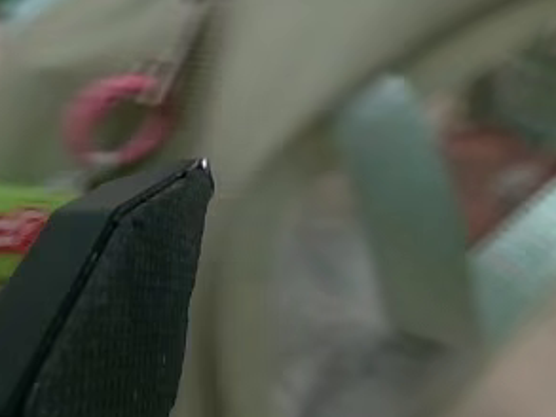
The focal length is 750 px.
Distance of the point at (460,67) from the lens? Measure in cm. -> 17.4 centimetres
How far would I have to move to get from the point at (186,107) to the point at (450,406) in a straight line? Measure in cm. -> 15.6 centimetres
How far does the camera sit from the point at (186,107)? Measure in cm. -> 17.1 centimetres
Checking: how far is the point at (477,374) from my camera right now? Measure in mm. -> 279 millimetres
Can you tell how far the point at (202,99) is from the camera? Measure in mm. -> 164 millimetres
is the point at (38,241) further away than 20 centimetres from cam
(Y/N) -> N
